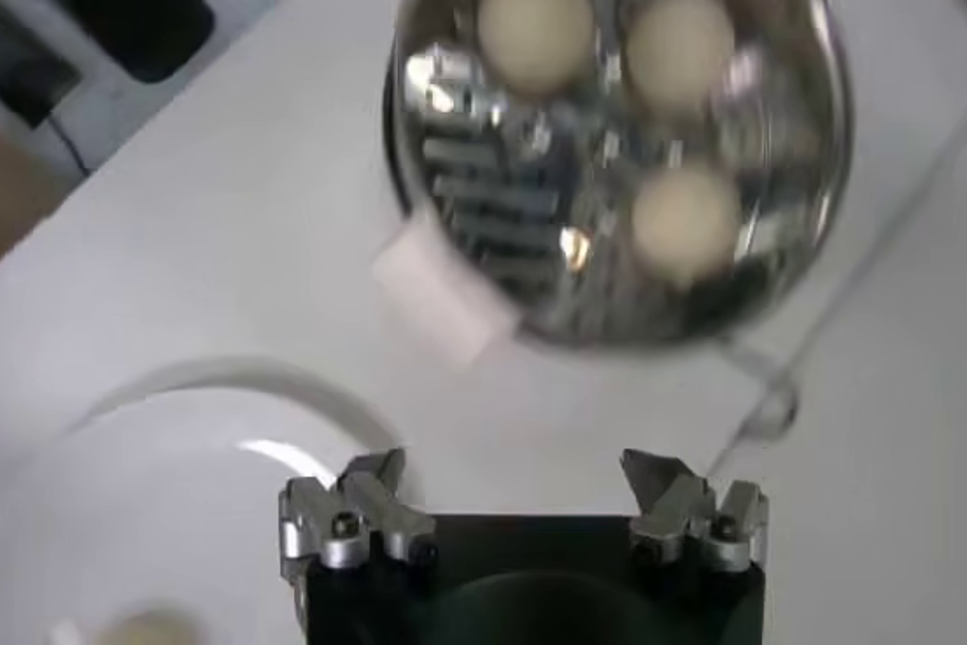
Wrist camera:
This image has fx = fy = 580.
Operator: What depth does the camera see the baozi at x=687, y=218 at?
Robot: 37.1 centimeters
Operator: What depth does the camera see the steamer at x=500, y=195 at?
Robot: 38.3 centimeters
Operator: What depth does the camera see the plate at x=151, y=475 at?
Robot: 45.4 centimeters
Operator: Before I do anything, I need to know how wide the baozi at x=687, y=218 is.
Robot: 6.9 centimeters
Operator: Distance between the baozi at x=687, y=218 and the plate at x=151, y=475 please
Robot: 44.9 centimeters
